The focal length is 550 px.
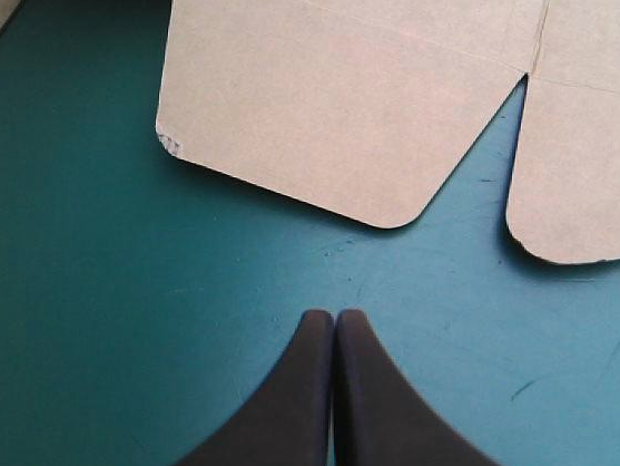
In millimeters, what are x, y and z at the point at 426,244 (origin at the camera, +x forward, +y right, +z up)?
(238, 51, -5)

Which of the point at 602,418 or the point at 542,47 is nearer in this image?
the point at 602,418

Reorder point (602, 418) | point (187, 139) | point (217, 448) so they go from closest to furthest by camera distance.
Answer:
point (217, 448)
point (602, 418)
point (187, 139)

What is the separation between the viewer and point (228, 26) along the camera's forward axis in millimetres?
277

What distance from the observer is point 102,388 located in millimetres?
232

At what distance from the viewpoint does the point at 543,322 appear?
0.223 meters

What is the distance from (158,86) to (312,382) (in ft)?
0.758

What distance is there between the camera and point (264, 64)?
272 millimetres

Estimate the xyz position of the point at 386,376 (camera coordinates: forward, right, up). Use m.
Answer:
(0.091, 0.013, -0.023)

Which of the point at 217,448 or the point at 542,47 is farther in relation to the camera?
the point at 542,47

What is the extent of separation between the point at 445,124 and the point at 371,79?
43 mm

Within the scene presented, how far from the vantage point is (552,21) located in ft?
0.883

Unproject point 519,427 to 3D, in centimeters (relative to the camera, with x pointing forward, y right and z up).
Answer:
(21.1, 7.9, -7.3)

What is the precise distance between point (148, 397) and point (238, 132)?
12.3 cm

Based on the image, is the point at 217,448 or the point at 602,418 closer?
the point at 217,448

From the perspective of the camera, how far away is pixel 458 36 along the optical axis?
0.272 metres

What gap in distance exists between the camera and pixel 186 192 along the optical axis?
0.850ft

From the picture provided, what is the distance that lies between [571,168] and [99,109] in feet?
0.748

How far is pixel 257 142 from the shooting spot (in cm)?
26.0

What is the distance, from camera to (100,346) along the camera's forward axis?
238 millimetres

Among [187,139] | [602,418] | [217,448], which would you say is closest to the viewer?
[217,448]

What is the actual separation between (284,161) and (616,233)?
14.7 centimetres

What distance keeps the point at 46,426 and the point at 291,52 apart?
197 millimetres
